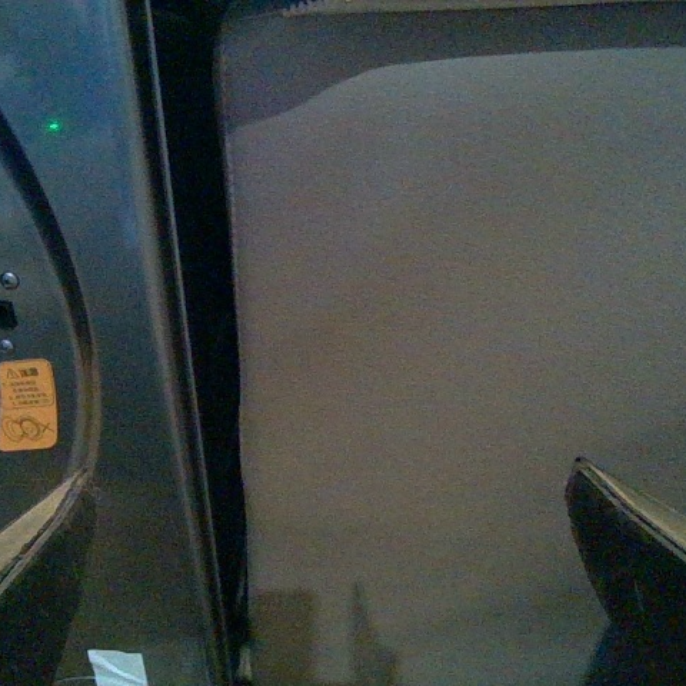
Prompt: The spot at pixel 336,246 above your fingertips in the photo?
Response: yes

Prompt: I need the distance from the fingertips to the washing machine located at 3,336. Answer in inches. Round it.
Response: 9 inches

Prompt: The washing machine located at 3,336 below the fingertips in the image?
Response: no

